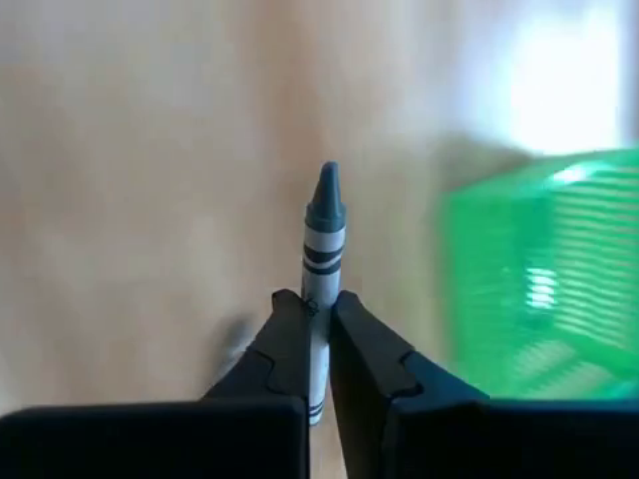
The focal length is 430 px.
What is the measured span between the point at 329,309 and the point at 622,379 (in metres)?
0.270

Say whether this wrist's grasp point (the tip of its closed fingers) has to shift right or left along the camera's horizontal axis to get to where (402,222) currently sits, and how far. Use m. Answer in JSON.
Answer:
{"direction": "right", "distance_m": 0.042}

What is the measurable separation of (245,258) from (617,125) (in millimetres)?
266

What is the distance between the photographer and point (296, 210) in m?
0.203

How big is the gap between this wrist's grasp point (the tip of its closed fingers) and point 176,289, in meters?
0.098

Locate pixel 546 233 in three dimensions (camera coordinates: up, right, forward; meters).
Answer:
(0.004, 0.145, 0.288)

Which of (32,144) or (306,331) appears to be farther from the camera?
(32,144)

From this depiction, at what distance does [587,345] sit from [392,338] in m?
0.272

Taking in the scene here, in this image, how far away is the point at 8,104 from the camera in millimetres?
139

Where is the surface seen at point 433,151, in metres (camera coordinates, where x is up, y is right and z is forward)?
(0.046, 0.059, 0.232)

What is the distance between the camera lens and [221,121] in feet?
0.576

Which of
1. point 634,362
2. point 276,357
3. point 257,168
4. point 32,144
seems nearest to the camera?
point 276,357

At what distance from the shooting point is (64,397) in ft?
0.565

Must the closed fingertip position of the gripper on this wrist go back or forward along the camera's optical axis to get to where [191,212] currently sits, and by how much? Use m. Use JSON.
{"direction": "forward", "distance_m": 0.069}

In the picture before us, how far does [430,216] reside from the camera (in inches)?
9.56

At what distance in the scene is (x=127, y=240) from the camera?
0.169m

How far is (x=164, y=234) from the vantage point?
0.576 feet

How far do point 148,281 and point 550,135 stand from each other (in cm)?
24.6

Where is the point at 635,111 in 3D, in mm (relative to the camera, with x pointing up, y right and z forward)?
(86, 211, 305)

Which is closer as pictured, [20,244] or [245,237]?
[20,244]

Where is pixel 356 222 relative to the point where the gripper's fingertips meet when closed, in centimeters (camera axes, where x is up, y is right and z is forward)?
(2.7, 1.6, 11.1)

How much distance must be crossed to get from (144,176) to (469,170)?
0.569 feet

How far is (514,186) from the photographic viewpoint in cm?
20.0

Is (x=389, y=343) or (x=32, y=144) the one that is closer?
(x=389, y=343)

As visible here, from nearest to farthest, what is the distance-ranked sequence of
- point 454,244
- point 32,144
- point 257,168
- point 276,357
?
point 276,357 → point 32,144 → point 257,168 → point 454,244

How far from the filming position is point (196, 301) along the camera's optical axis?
0.622 feet

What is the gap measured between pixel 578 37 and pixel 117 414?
0.312 m
